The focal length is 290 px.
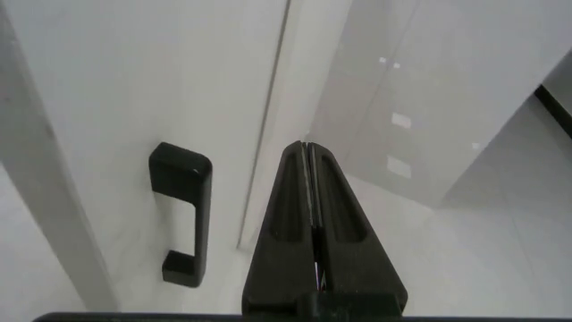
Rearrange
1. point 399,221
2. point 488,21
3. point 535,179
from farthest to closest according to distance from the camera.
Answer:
point 535,179 > point 399,221 > point 488,21

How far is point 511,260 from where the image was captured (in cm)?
104.0

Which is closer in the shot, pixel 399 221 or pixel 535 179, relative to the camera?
pixel 399 221

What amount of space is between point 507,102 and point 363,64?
0.44m

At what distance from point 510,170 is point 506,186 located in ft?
0.60

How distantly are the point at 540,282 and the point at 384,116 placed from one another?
778 mm

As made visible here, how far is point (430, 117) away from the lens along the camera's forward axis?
0.97 meters

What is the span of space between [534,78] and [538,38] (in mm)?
111

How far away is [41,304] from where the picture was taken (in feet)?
2.09

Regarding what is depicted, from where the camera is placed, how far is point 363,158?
3.794ft

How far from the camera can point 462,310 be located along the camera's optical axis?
856 millimetres

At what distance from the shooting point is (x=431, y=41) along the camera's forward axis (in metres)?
0.84

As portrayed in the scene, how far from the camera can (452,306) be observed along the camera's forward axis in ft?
2.77

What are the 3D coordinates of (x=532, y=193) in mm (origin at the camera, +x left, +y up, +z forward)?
(-1198, -167, 1400)

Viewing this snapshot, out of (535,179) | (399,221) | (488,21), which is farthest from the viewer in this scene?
(535,179)

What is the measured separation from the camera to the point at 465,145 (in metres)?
0.99

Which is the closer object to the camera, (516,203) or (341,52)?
(341,52)

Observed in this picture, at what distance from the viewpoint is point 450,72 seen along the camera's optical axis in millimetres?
875

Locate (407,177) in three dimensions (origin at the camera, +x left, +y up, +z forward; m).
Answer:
(-0.477, -0.071, 1.139)

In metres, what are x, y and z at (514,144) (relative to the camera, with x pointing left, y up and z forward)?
(-1.383, 0.090, 1.743)

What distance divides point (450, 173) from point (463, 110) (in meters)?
0.26

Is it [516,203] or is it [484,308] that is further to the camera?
[516,203]

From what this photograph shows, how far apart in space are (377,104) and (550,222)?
1.00m
